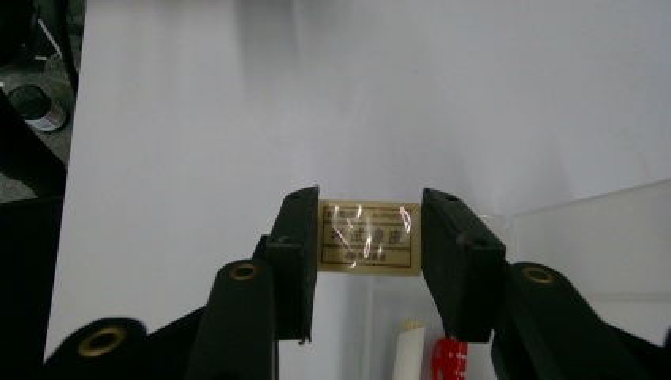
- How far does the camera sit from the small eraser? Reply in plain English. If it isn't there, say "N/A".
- Somewhere near 0.096 m.
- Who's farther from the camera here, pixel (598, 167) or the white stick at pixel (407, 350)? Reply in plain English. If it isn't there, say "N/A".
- Pixel (598, 167) is the more distant one.
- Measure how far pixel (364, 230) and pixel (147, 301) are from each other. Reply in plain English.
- About 0.145 m, straight-line.
